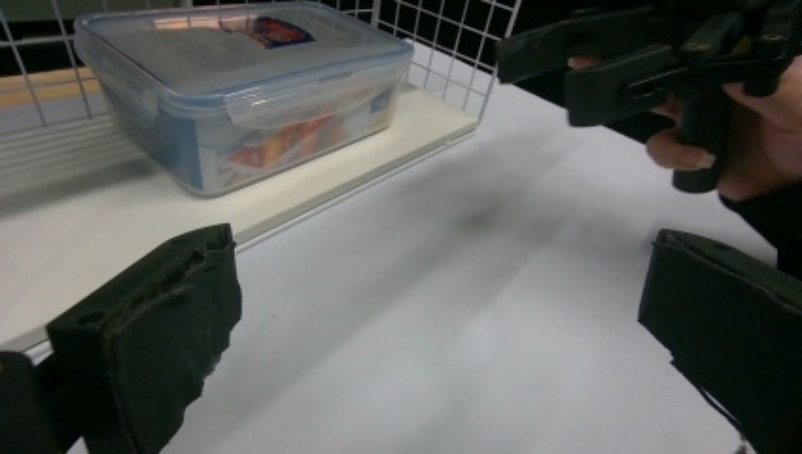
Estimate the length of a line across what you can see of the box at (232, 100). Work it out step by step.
Actual span ≈ 19.3 cm
Endpoints: (111, 108), (397, 90)
Span in the image = sqrt((397 - 111)^2 + (108 - 90)^2) = 287 px
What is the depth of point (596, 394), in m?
0.210
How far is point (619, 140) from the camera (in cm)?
47.5
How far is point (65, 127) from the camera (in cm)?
27.1
